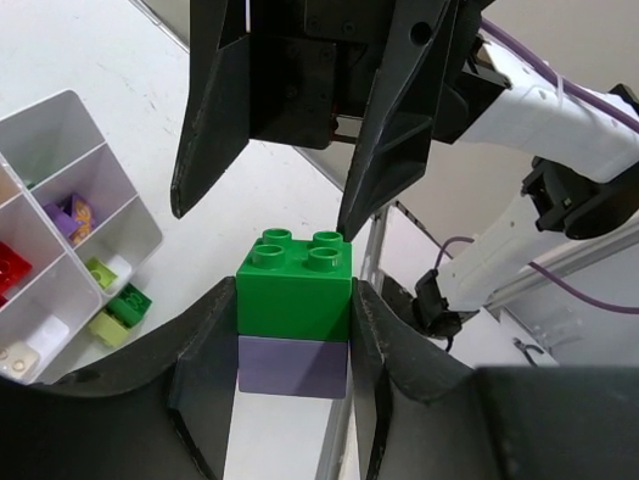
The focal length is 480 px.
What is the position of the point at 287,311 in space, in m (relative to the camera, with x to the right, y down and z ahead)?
(-0.009, 0.019, 0.131)

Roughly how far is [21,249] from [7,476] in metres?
0.405

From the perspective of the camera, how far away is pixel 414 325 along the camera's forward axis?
72.0 cm

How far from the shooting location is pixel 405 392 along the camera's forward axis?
0.062 metres

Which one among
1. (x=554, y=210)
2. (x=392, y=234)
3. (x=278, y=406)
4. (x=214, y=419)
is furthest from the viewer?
(x=392, y=234)

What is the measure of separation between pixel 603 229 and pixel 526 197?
8.0 cm

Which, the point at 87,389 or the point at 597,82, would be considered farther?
the point at 597,82

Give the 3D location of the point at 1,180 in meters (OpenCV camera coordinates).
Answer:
(-0.234, -0.043, 0.344)

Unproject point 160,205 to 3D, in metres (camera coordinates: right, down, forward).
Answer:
(-0.194, -0.042, 0.579)

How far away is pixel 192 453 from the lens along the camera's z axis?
9.2cm

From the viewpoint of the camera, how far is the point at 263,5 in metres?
0.200

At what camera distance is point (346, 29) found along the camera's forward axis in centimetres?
19.1

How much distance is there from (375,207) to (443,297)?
19.75 inches

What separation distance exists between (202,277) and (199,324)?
1.568ft

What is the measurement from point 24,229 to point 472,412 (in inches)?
16.07

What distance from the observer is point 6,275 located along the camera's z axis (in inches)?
14.91

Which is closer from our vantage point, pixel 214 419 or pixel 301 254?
pixel 214 419

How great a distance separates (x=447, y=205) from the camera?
0.965 metres

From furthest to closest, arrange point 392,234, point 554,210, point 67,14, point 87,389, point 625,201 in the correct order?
1. point 392,234
2. point 67,14
3. point 554,210
4. point 625,201
5. point 87,389

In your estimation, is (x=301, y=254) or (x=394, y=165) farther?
(x=394, y=165)

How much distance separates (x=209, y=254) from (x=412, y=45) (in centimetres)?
47.0

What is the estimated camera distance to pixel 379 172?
0.594ft

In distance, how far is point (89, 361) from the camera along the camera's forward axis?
432 mm
